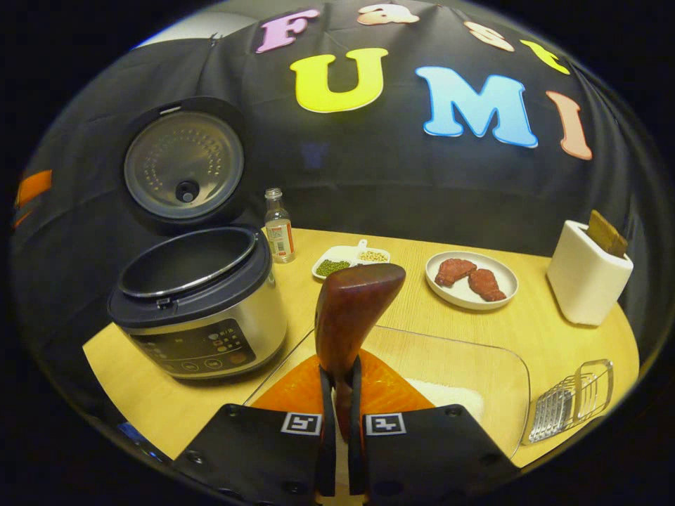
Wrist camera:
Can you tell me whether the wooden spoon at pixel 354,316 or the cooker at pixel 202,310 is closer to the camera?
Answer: wooden spoon
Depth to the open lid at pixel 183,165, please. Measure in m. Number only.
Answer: 0.261
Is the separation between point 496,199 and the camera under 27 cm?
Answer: no
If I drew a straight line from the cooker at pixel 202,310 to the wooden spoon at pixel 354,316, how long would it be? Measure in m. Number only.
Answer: 0.147
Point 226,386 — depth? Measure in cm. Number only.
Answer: 22.8
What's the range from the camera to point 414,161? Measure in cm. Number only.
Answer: 60.0
